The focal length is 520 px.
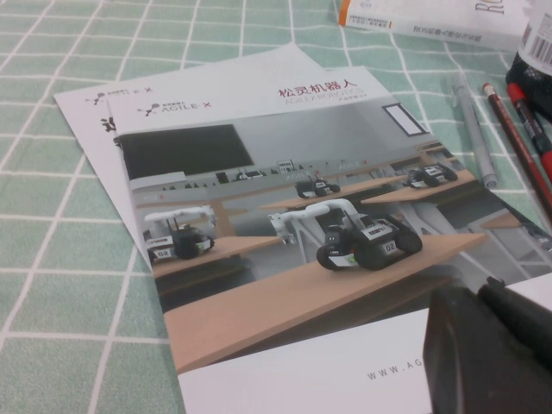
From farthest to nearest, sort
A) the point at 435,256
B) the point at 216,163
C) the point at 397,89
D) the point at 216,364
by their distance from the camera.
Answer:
the point at 397,89 > the point at 216,163 > the point at 435,256 > the point at 216,364

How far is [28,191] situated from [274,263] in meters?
0.165

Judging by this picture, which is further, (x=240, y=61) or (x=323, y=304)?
(x=240, y=61)

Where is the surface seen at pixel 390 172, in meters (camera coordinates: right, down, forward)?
(0.072, -0.025, 0.335)

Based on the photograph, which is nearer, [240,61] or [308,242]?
[308,242]

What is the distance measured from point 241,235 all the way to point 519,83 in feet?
0.876

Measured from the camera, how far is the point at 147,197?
1.027 feet

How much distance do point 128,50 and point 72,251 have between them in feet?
0.764

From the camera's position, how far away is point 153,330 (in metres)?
0.253

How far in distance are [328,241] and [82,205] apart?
15.0 cm

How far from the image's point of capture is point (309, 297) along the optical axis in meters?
0.259

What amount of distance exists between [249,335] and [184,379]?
3.5 centimetres

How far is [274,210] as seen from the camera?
30.7cm

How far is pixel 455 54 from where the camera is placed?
468 millimetres

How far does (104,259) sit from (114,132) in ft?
0.375

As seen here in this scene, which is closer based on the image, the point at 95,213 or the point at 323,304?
the point at 323,304

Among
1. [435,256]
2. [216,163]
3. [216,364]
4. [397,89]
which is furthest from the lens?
[397,89]

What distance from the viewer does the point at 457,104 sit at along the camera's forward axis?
0.407m

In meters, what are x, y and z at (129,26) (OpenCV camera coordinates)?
(-0.137, -0.172, 0.489)

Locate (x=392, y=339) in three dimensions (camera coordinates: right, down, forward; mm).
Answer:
(53, 59, 242)

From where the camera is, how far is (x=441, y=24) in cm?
48.3

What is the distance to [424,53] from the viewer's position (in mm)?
468

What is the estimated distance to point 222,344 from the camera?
0.239 metres
